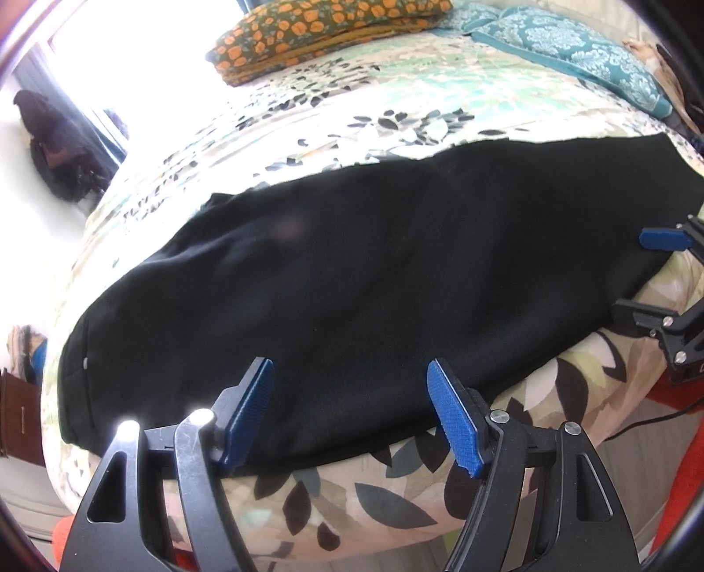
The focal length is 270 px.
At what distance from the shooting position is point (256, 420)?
8.5cm

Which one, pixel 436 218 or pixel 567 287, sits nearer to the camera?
pixel 567 287

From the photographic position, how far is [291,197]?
223 mm

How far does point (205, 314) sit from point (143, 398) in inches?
3.72

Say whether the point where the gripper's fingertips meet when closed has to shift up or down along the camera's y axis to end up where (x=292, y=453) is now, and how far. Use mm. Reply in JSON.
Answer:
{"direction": "down", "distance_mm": 57}

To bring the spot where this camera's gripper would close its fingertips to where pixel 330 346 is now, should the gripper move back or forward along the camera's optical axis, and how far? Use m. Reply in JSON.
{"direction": "forward", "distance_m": 0.027}

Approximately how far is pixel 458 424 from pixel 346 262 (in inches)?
5.07

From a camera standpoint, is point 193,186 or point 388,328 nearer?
point 388,328

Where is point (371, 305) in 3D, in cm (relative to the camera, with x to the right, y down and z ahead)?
(1.4, 0.9, 16.4)

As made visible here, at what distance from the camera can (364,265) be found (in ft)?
0.583

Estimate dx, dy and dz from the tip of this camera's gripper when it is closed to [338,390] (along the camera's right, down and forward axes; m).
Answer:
(-0.005, 0.020, 0.014)

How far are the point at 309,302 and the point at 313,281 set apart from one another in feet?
0.052

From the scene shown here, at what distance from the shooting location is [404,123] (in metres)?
0.296

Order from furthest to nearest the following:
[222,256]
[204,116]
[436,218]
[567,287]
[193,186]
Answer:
[204,116] > [193,186] > [222,256] > [436,218] > [567,287]

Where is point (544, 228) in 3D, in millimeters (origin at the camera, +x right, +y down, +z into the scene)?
(140, -45, 155)

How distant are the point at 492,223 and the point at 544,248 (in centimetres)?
4.1

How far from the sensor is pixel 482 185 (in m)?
0.183

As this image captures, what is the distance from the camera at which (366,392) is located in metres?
0.140

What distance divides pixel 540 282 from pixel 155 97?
10.766 ft

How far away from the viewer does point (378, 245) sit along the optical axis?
182 millimetres

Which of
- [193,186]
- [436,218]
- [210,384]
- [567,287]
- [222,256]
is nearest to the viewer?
[567,287]

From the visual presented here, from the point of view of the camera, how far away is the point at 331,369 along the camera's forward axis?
15.1 centimetres

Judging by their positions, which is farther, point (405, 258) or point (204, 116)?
point (204, 116)

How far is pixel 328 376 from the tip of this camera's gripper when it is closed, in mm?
26

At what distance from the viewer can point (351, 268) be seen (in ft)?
0.586

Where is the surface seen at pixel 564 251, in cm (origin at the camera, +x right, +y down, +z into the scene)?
(14.9, -2.7, 14.3)

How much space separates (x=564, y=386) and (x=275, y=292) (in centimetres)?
19.4
